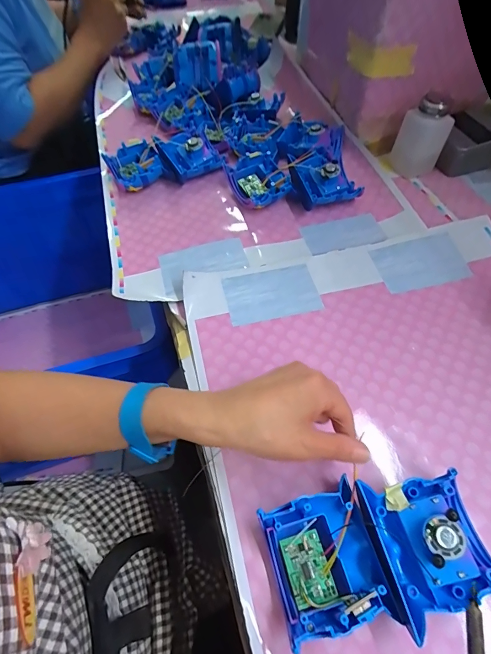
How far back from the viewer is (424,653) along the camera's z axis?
0.786ft

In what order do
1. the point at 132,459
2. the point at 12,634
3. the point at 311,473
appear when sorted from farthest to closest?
the point at 132,459, the point at 311,473, the point at 12,634

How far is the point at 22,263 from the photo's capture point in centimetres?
86.2

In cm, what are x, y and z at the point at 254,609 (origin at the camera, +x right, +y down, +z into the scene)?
(0.7, 20.7, 25.6)

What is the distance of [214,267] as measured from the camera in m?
0.433

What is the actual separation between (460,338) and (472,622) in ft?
0.867

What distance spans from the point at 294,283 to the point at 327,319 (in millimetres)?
61

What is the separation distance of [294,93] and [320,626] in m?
0.737

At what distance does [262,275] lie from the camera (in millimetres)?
432

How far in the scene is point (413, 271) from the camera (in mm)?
432

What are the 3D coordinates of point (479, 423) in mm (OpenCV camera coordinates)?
(220, 91, 328)

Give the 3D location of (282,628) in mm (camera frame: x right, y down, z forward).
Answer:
(26, 214, 248)

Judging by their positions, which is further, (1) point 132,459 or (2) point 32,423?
(1) point 132,459

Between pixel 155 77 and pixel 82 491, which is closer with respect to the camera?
pixel 82 491

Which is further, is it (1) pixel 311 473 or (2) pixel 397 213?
(2) pixel 397 213

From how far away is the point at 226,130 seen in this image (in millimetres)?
553

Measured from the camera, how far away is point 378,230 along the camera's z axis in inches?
18.59

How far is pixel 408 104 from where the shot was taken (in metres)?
0.516

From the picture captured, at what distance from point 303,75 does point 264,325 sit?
0.495 meters

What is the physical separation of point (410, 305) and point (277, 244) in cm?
18.1

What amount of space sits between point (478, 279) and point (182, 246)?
0.369 metres

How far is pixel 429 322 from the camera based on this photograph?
1.279ft

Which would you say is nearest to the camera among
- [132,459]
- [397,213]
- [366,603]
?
[366,603]
